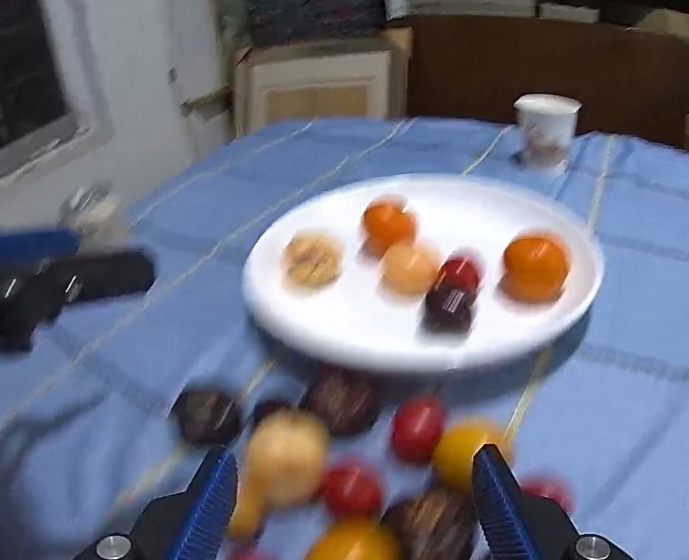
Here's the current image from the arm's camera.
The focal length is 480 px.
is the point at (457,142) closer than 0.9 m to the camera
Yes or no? yes
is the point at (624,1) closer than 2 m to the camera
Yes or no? yes
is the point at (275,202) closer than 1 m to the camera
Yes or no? yes
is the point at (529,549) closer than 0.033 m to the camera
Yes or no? no
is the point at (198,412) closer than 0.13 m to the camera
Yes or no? no
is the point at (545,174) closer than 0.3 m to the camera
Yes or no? no
